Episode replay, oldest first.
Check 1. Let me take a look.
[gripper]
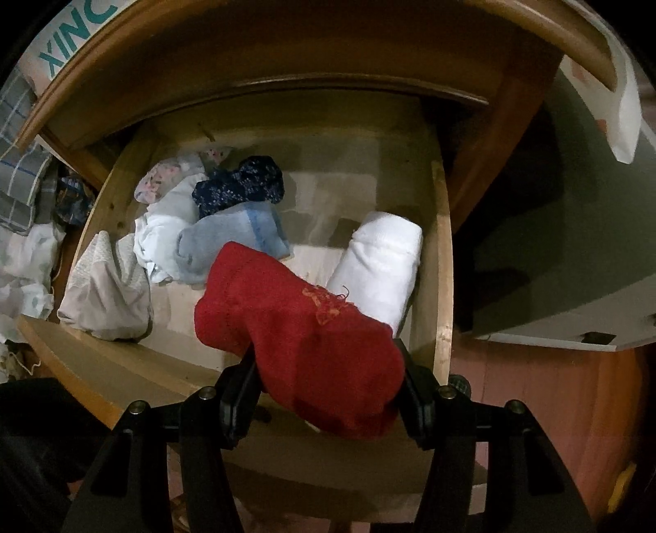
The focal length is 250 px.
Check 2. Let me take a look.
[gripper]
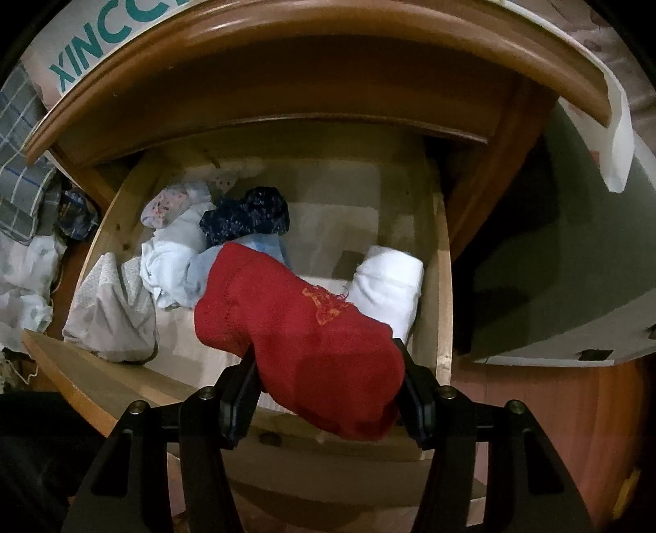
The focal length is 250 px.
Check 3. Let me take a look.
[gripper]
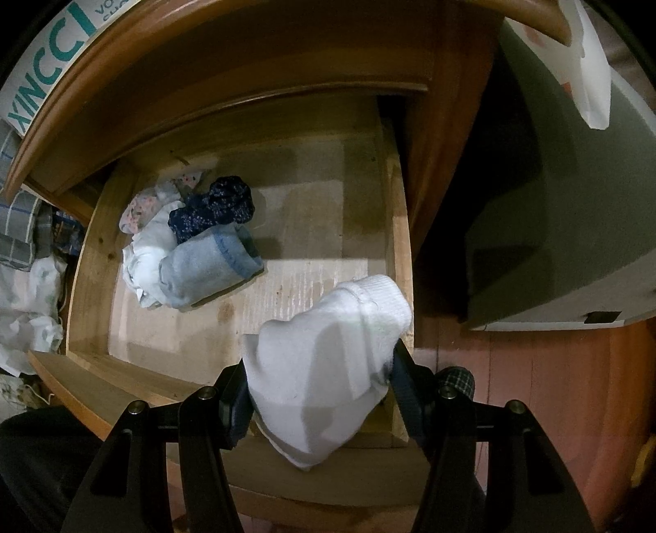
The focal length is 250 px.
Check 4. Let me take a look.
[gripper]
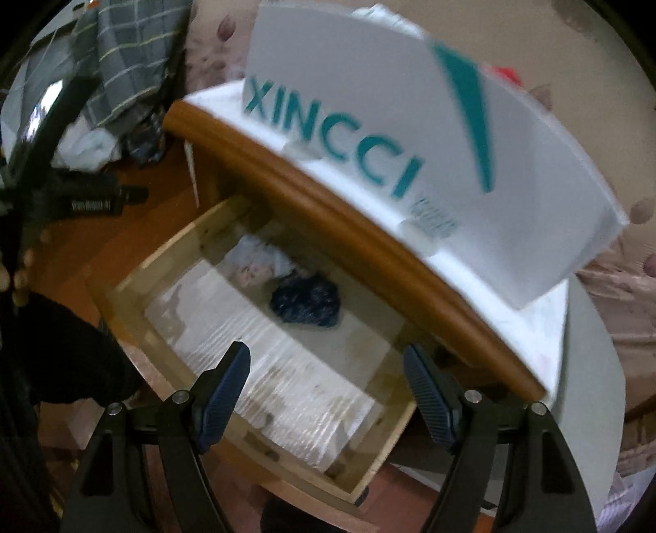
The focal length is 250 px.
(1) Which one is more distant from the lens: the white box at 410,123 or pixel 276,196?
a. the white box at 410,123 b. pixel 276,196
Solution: b. pixel 276,196
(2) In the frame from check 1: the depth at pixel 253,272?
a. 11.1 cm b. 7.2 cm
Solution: a. 11.1 cm
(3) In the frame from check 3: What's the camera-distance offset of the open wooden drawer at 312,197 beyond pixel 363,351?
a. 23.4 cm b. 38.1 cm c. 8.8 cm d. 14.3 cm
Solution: d. 14.3 cm
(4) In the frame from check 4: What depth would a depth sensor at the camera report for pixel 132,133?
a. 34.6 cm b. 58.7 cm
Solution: b. 58.7 cm
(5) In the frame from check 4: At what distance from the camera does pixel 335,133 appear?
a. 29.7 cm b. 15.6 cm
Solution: b. 15.6 cm
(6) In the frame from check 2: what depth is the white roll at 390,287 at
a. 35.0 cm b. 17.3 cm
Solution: b. 17.3 cm
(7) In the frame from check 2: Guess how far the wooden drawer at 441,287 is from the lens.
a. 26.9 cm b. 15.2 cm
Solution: b. 15.2 cm
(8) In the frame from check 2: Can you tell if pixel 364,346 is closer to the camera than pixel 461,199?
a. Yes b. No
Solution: a. Yes
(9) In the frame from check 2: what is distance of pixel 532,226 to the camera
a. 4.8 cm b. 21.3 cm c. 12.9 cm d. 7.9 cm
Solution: b. 21.3 cm
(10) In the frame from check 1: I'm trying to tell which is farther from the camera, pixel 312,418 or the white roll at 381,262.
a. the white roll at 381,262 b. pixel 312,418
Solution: a. the white roll at 381,262
